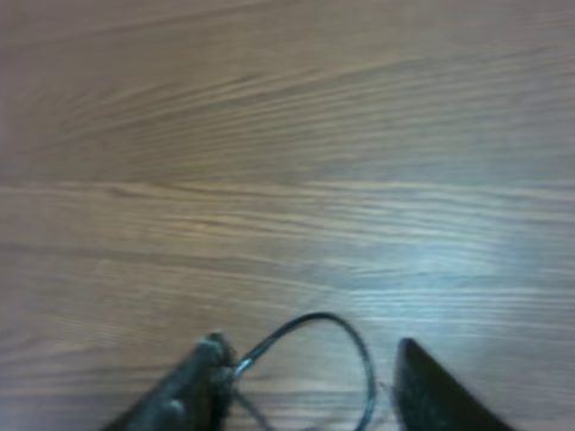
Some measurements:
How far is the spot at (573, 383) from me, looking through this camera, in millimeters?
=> 239 millimeters
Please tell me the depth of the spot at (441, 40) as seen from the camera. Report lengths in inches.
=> 13.4 inches
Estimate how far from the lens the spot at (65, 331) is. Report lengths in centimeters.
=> 40.2 centimeters
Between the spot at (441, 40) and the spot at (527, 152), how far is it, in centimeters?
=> 13.2 centimeters
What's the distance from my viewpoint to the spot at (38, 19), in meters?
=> 0.574 meters
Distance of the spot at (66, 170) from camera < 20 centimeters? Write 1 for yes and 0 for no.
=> 0
